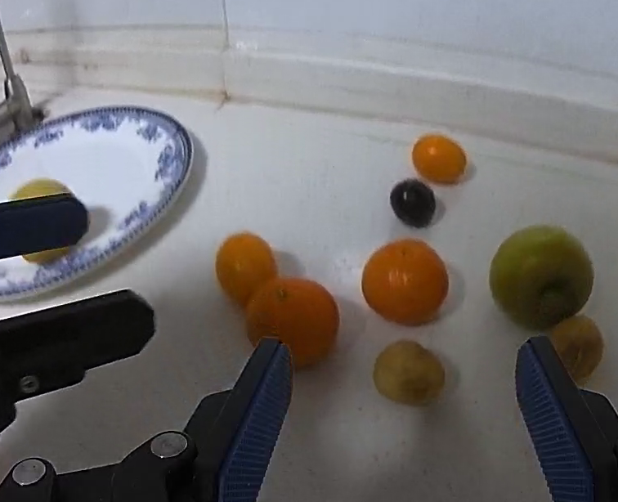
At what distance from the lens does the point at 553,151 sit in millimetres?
337

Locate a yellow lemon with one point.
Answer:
[42, 190]

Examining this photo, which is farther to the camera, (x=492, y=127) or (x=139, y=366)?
(x=492, y=127)

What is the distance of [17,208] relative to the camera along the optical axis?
14.6 centimetres

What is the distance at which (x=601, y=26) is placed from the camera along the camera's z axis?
27.6cm

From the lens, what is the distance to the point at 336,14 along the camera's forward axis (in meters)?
0.357

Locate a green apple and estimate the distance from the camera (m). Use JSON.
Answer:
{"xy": [542, 275], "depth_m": 0.200}

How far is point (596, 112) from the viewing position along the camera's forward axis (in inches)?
11.99

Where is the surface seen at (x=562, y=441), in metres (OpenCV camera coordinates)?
(0.044, 0.036, 0.078)

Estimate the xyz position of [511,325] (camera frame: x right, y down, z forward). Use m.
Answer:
(0.097, 0.038, 0.229)

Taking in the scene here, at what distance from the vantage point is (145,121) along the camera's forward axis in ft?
1.275

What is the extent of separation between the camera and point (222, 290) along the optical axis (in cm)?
26.3

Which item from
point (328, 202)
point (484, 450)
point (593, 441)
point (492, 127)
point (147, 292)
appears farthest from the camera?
point (492, 127)

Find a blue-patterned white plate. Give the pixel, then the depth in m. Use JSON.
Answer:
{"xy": [126, 148], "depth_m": 0.371}

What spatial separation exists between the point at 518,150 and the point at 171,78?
0.317 meters

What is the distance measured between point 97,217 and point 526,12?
319 mm

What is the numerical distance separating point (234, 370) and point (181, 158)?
0.560ft

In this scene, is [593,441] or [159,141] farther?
[159,141]

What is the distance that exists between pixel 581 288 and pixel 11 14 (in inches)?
25.96

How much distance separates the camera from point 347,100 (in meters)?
0.385
